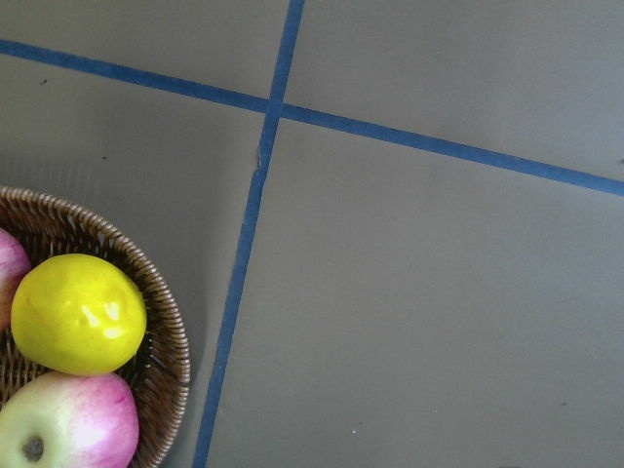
Question: distance from camera to point [323, 257]? No need to be exact.
Answer: 333 millimetres

Question: From the camera, how far is point [354, 233]? No need to be exact.
Answer: 331 millimetres

Question: Can you tell how far point [149, 111] is from the camera? No need to be exact.
Answer: 317 millimetres

Question: What's the camera depth reading for point [88, 181]? No need to be exact.
Answer: 321 millimetres

Question: Give me the depth of point [563, 82]. No need to be exact.
Answer: 324 millimetres

Question: Distance, point [149, 111] to point [88, 181]? No need to be exact.
Answer: 67 millimetres

Question: camera to point [513, 78] distance pls
No need to be exact.
Answer: 322 millimetres

Question: Estimate the camera's range to point [449, 239]. No need to be exact.
Answer: 334 millimetres

